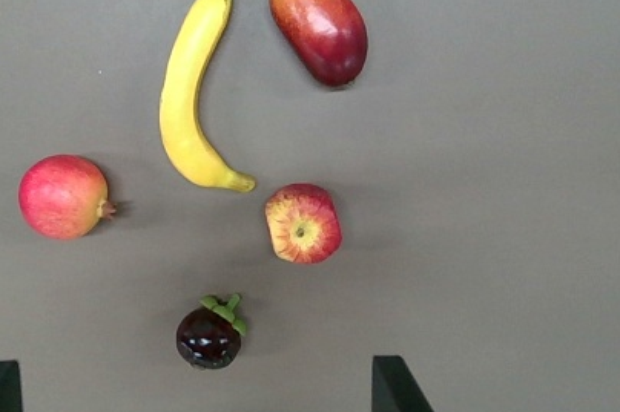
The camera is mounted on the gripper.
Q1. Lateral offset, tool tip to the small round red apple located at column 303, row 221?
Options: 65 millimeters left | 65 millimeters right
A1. 65 millimeters right

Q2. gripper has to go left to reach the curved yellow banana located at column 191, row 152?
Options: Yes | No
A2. Yes

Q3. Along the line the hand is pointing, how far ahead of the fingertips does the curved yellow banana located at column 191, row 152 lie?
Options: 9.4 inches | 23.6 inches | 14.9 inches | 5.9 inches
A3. 14.9 inches

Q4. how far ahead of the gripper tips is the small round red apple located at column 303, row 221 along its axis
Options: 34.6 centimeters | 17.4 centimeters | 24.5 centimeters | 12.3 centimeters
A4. 34.6 centimeters

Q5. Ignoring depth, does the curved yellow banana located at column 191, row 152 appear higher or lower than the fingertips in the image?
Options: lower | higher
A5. higher

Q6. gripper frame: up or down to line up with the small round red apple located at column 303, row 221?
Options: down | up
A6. down

